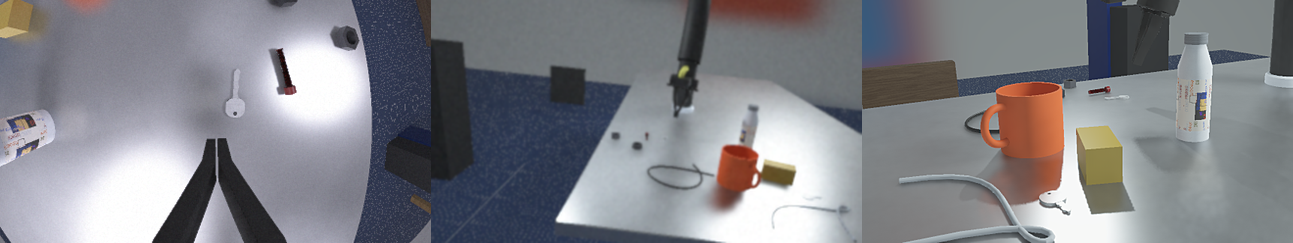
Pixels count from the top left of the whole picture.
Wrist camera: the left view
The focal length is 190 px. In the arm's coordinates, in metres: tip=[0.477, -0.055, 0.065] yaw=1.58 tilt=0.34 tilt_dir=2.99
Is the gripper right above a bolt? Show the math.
Bolt: pixel (286, 75)
Where the gripper would land: (212, 124)
Gap right in the image ≈ 0.072 m
Gap up in the image ≈ 0.048 m
Image right, in the arm's axes = (cos(yaw), sin(yaw)) = (cos(1.58), sin(1.58)) = (-0.009, 1.000)
Image up, in the arm's axes = (-sin(yaw), cos(yaw)) = (-1.000, -0.009)
Move = gap right × image right + gap up × image up = 0.072 × (-0.009, 1.000) + 0.048 × (-1.000, -0.009) = (-0.049, 0.072) m
Goal = tip + move = (0.477, -0.055) + (-0.049, 0.072) = (0.428, 0.017) m
Distance to move = √((-0.049)² + 0.072²) = 0.087 m
Lined up (within 0.02 m)? 0.087 ≥ 0.02, so no
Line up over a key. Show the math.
Key: pixel (235, 101)
Where the gripper would land: (212, 124)
Gap right in the image ≈ 0.022 m
Gap up in the image ≈ 0.023 m
Image right, in the arm's axes = (cos(yaw), sin(yaw)) = (cos(1.58), sin(1.58)) = (-0.009, 1.000)
Image up, in the arm's axes = (-sin(yaw), cos(yaw)) = (-1.000, -0.009)
Move = gap right × image right + gap up × image up = 0.022 × (-0.009, 1.000) + 0.023 × (-1.000, -0.009) = (-0.023, 0.022) m
Goal = tip + move = (0.477, -0.055) + (-0.023, 0.022) = (0.454, -0.033) m
Distance to move = √((-0.023)² + 0.022²) = 0.032 m
Already lined up (within 0.02 m)? 0.032 ≥ 0.02, so no
